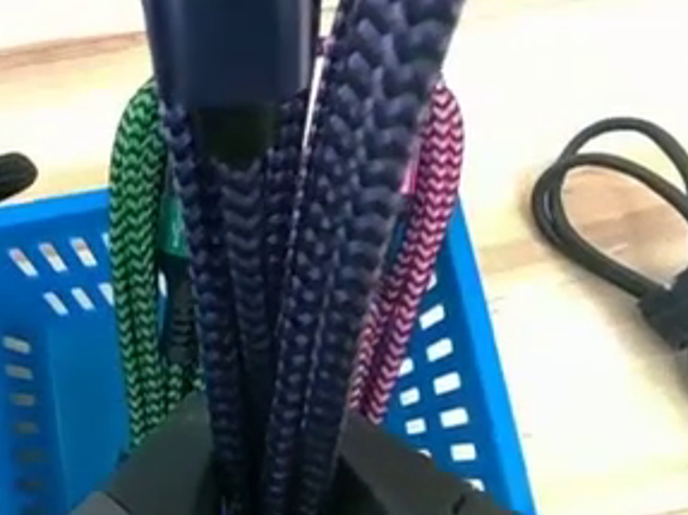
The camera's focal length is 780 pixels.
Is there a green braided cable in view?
Yes, there is.
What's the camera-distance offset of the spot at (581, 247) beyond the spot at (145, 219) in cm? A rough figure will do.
Approximately 12cm.
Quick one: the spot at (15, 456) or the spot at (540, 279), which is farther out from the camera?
The spot at (540, 279).
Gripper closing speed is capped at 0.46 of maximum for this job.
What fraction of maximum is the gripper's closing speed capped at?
The closing speed is capped at 0.46 of maximum.
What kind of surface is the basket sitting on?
A light wooden surface
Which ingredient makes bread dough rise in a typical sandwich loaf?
Yeast
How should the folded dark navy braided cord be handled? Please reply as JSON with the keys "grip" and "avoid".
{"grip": "hold the folded strands together gently", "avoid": "sharp bends or pulling on a single strand"}
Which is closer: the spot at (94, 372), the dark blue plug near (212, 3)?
The dark blue plug near (212, 3).
